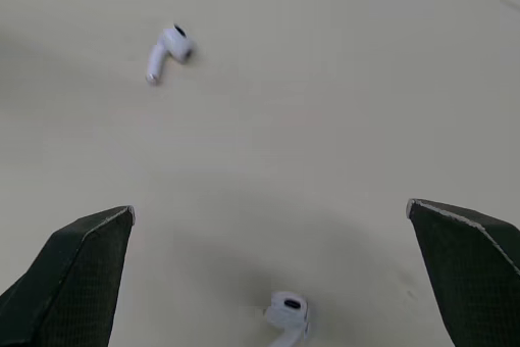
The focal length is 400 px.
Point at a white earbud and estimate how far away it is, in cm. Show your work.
Position in the image: (173, 43)
Edges: (148, 66), (187, 37)
Size in pixels = sqrt((187 - 148)^2 + (66 - 37)^2) = 49 px
Physical size ≈ 2.5 cm
Distance = focal length * physical size / size in pixels = 400 * 2.5 / 49 = 20.4 cm
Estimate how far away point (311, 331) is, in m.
0.156
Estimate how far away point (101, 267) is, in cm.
8.0
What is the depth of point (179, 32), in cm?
20.4
